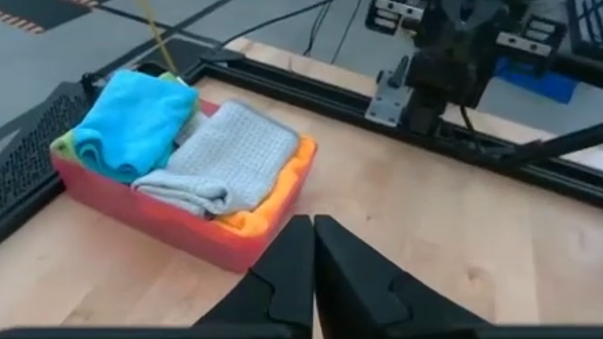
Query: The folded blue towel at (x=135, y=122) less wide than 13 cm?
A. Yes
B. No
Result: A
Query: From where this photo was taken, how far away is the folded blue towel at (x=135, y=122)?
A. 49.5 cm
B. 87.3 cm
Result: A
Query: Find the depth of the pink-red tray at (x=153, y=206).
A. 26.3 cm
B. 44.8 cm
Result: B
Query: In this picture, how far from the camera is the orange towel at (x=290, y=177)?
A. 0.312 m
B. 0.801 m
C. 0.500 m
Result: C
